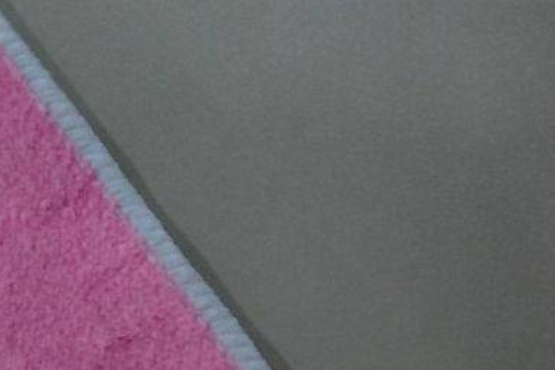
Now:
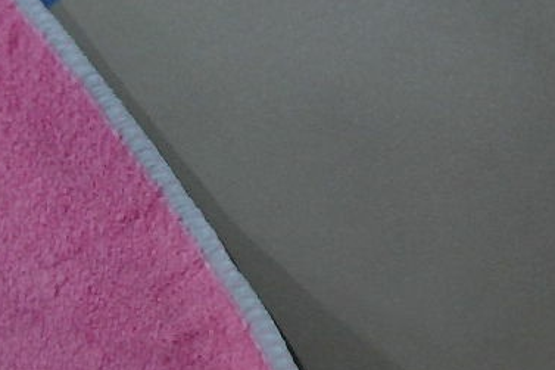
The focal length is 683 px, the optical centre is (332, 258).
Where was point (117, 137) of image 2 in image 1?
[43, 113]
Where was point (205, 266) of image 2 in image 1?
[148, 259]
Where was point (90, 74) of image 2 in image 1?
[13, 41]
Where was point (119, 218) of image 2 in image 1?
[45, 206]
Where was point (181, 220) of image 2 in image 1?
[119, 207]
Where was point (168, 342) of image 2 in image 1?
[100, 348]
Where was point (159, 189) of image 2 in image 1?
[93, 172]
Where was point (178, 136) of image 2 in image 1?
[113, 111]
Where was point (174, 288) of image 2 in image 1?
[108, 285]
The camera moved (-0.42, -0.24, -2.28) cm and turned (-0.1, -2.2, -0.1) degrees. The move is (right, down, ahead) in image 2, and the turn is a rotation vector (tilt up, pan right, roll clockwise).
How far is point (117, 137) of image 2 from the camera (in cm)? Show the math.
In image 1: (43, 113)
Lens distortion: small
Without the rotation = (43, 113) rotated by (0.1, 2.2, 0.1) degrees = (74, 114)
Shift in x = 74 − 117 = -43 px
Pixels from centre = 74 − 332 = -258 px
Depth = (focal length × move right − pixels from centre × move ahead) / shift = (683 × (-0.42) − (-258) × (-2.28)) / (-43) = (-286.86 − 588.24) / (-43) = -875.1 / (-43) = 20.4 cm
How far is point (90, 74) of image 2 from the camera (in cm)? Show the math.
In image 1: (13, 41)
Lens distortion: small
Without the rotation = (13, 41) rotated by (0.1, 2.2, 0.1) degrees = (45, 43)
Shift in x = 45 − 90 = -45 px
Pixels from centre = 45 − 332 = -287 px
Depth = (focal length × move right − pixels from centre × move ahead) / shift = (683 × (-0.42) − (-287) × (-2.28)) / (-45) = (-286.86 − 654.36) / (-45) = -941.22 / (-45) = 20.9 cm
